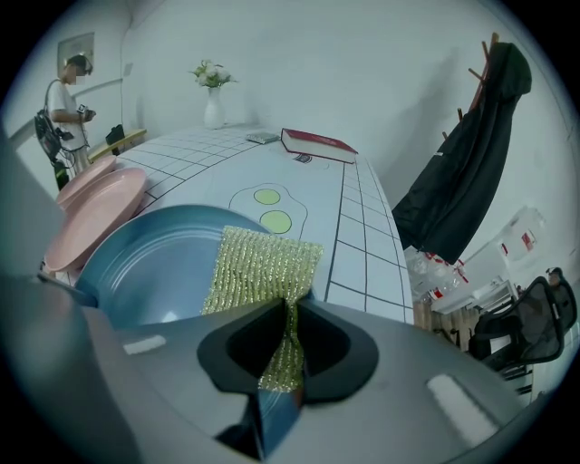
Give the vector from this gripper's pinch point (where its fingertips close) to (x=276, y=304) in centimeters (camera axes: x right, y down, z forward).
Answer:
(-0.3, 0.1, -1.1)

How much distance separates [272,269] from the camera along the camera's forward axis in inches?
4.45

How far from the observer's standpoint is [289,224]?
198 mm

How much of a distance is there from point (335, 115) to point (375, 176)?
0.419m

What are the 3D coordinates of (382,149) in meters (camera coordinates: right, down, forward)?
(0.503, -0.449, 0.590)

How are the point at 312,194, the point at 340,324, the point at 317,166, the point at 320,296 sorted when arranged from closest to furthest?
the point at 340,324, the point at 320,296, the point at 312,194, the point at 317,166

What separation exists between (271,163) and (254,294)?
0.317 meters

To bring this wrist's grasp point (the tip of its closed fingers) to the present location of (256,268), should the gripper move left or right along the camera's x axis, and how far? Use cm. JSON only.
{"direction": "left", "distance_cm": 2.2}

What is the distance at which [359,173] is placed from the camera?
423 mm

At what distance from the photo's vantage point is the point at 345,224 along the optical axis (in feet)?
0.734

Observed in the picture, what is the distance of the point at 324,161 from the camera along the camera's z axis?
1.364ft

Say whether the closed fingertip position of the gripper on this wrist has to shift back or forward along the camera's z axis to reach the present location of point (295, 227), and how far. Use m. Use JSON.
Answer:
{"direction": "forward", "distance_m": 0.090}

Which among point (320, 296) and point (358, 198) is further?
point (358, 198)

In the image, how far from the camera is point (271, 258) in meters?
0.115

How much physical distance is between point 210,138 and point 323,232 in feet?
1.806

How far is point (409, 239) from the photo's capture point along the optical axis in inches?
18.30

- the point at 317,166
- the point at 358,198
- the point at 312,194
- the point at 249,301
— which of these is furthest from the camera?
the point at 317,166

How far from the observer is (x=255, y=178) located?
0.265 m

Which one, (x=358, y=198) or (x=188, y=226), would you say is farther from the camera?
(x=358, y=198)

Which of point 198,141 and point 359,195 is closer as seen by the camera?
point 359,195

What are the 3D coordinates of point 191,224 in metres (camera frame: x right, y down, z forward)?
(-0.117, -0.010, 0.142)

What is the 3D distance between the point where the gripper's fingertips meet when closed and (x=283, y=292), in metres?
0.004

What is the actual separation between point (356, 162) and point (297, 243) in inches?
22.52

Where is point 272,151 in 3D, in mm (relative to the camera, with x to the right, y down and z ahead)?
(-56, -252, 387)

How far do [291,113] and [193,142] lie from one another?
56.0 centimetres

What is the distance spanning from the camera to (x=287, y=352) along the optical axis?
0.095 metres

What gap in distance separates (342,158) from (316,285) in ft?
1.586
